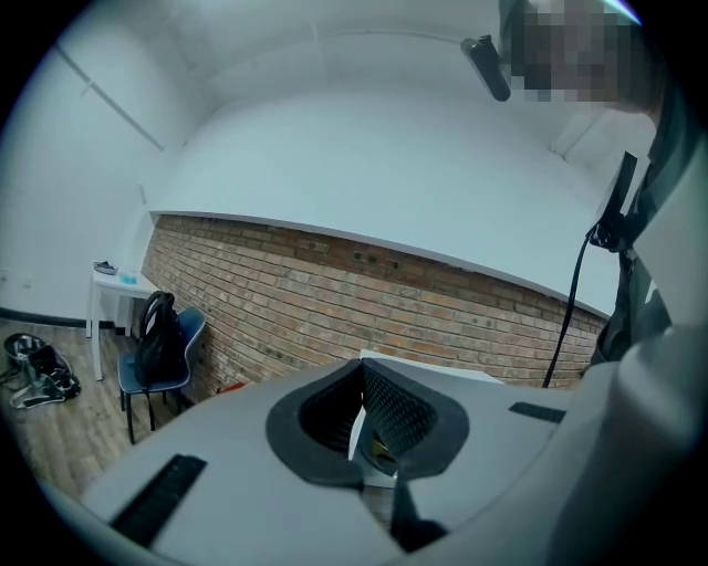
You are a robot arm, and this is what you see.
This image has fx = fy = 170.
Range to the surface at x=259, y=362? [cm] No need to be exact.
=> The depth is 77 centimetres.
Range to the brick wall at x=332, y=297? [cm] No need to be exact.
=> The depth is 80 centimetres.
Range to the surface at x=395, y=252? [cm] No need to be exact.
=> The depth is 82 centimetres.
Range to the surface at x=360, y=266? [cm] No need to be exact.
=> The depth is 82 centimetres.
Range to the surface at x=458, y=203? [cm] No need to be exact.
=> The depth is 70 centimetres.
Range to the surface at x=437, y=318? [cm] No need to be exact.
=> The depth is 74 centimetres.
